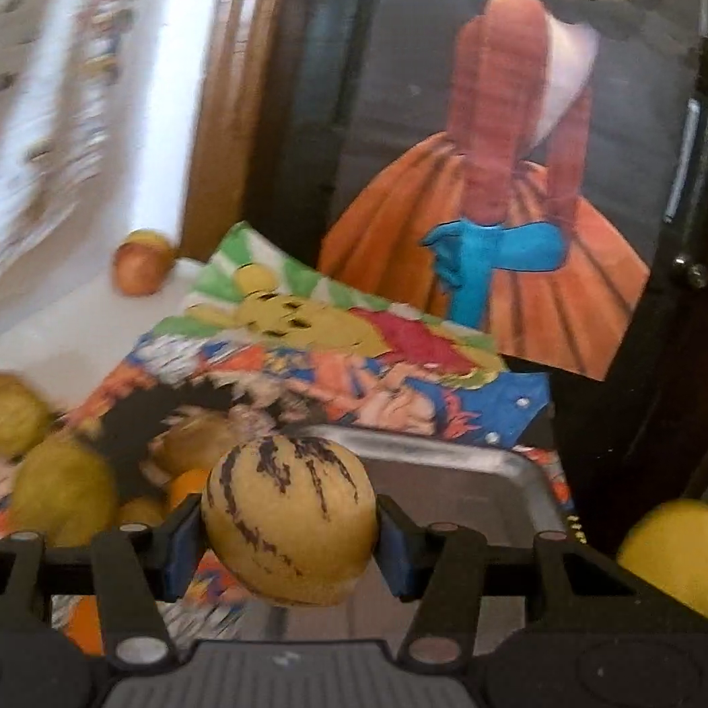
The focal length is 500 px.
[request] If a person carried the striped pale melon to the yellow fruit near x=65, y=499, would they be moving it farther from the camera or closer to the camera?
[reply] Farther.
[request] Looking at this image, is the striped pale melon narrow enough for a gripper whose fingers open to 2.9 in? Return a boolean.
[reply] True
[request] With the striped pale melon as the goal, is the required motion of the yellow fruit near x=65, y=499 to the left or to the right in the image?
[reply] Right.
